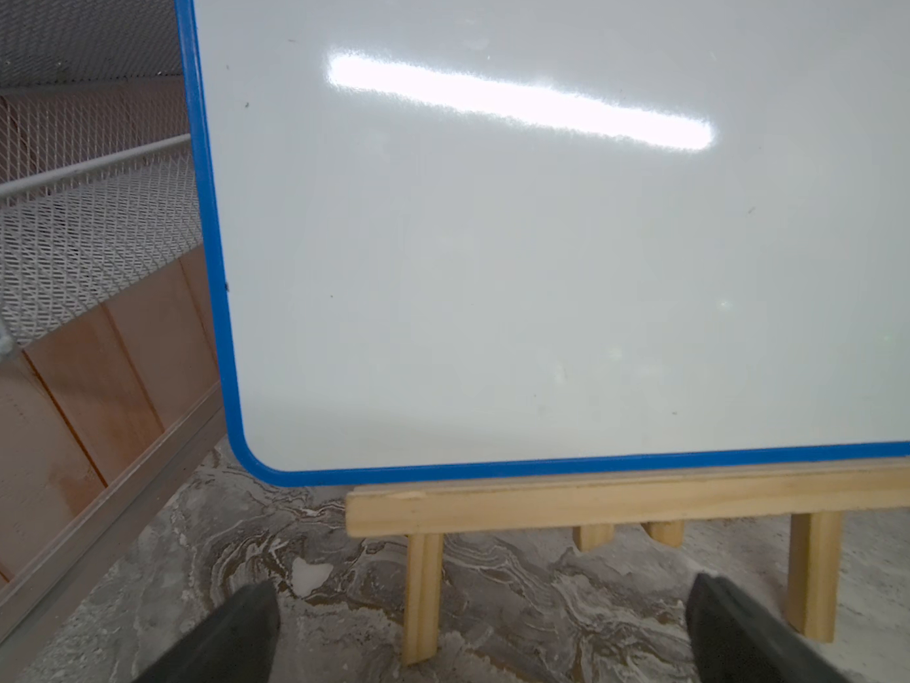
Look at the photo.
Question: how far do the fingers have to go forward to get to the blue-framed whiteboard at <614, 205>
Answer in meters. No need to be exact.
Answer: 0.07

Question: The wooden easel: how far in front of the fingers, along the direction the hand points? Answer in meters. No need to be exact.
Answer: 0.05

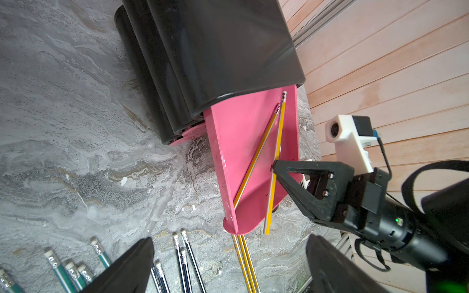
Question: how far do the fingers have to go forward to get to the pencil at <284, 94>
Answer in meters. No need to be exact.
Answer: 0.21

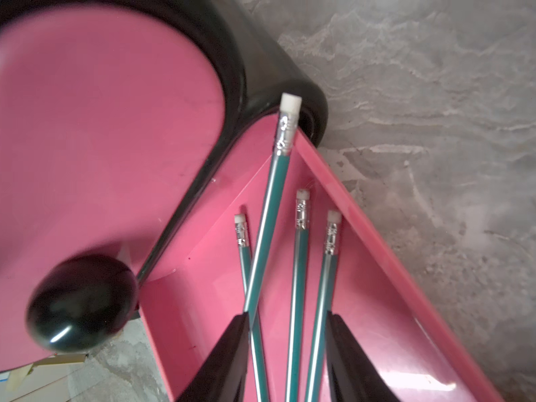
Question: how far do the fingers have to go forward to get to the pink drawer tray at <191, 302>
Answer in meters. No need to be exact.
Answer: 0.06

